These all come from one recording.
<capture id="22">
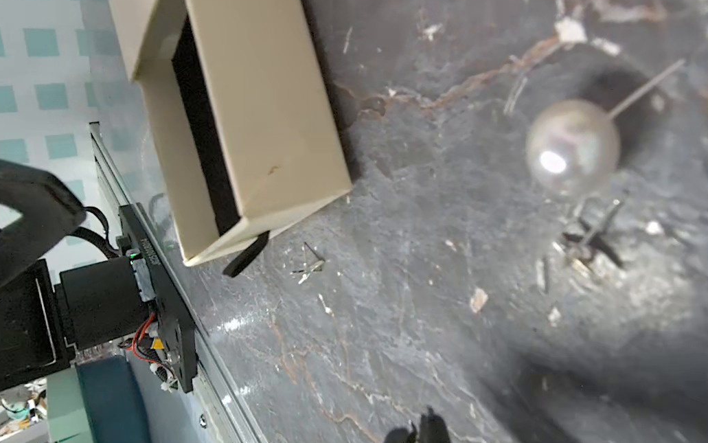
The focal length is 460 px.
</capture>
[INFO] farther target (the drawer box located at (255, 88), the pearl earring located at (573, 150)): the drawer box
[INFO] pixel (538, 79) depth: 7.6 centimetres
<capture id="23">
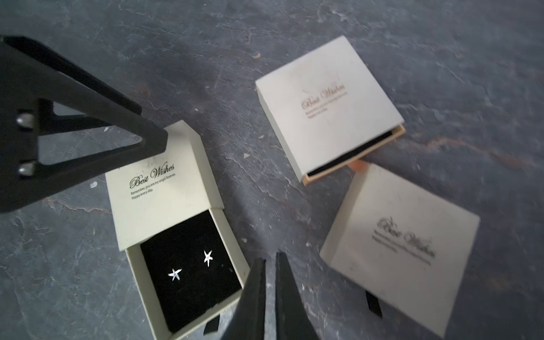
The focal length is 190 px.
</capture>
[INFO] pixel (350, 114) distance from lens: 15.9 centimetres
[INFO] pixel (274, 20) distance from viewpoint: 23.3 centimetres
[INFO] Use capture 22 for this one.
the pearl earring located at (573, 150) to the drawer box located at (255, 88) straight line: 8.3 centimetres
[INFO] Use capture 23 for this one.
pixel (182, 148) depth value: 16.6 centimetres
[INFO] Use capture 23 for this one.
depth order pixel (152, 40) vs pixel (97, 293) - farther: pixel (152, 40)
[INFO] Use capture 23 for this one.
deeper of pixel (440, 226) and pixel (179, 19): pixel (179, 19)
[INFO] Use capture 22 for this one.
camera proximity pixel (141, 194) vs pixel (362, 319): pixel (362, 319)
